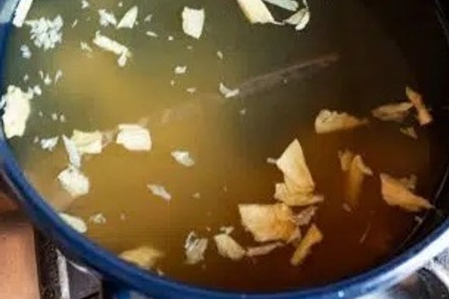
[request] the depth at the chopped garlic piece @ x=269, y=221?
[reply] 74.5 cm
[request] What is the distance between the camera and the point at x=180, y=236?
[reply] 73.9 cm
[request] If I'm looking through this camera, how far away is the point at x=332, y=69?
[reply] 78.6 cm
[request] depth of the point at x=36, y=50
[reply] 77.1 cm
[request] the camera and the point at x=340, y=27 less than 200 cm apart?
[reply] yes
